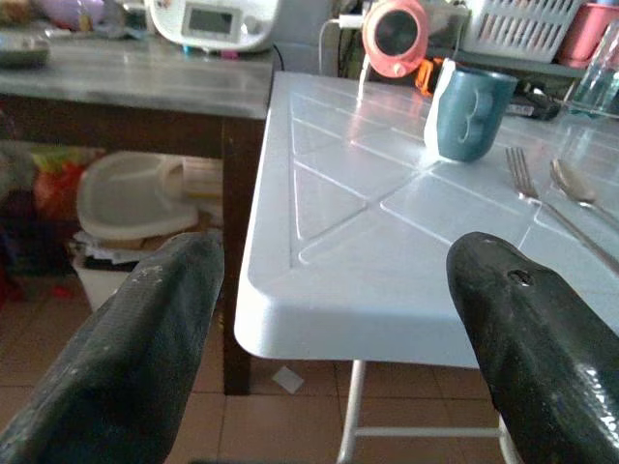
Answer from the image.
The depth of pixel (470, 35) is 0.794 metres.
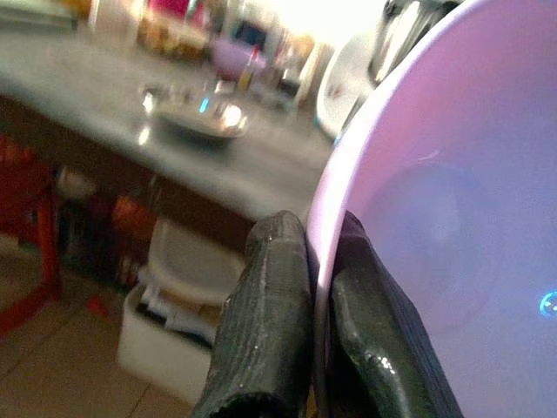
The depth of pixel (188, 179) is 0.388 metres.
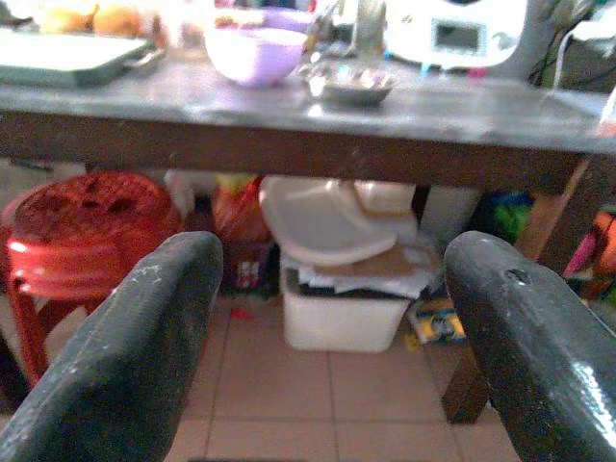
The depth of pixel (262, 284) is 1.186 metres.
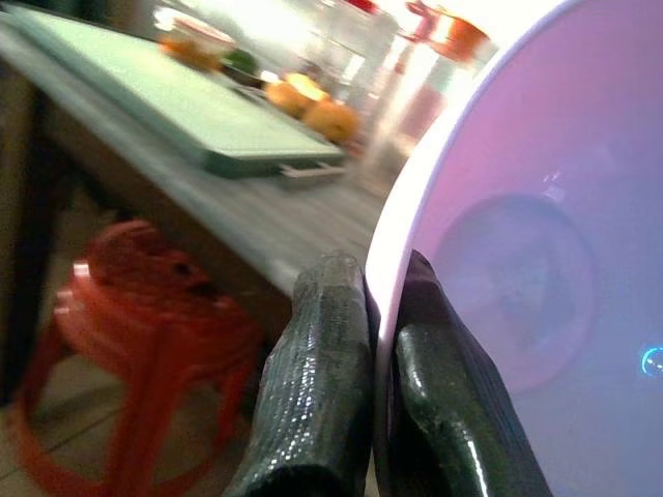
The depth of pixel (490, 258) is 0.132 metres.
